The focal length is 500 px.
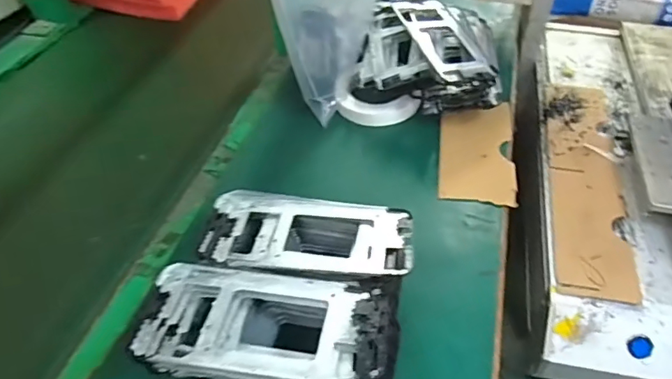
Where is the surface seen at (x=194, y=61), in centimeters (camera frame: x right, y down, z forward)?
(-20.4, -18.9, 74.7)

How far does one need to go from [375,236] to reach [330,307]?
74 mm

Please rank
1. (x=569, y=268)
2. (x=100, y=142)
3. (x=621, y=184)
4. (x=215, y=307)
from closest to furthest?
(x=215, y=307) → (x=569, y=268) → (x=621, y=184) → (x=100, y=142)

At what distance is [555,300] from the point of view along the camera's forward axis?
0.467 meters

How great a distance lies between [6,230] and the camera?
572mm

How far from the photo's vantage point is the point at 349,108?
0.618 m

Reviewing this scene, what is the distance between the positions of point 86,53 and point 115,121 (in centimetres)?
18.6

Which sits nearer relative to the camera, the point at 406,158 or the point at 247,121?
the point at 406,158

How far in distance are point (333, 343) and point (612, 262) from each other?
1.026ft

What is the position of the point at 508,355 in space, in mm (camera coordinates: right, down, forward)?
(195, 184, 552)

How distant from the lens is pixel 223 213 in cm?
43.9

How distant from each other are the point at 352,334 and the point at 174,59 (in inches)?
22.03

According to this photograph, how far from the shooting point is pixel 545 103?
25.69 inches

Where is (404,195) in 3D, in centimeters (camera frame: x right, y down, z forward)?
(7.5, 0.6, 53.2)

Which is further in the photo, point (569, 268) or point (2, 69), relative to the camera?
point (2, 69)

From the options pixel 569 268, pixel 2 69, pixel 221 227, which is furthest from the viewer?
pixel 2 69

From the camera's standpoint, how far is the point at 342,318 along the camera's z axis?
1.185 ft

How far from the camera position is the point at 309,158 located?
1.946ft

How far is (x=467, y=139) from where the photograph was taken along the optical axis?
57.1cm

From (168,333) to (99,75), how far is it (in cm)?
51.4

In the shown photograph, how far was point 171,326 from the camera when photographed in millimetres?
370

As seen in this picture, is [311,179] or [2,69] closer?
[311,179]

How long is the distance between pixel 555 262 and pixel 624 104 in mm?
307
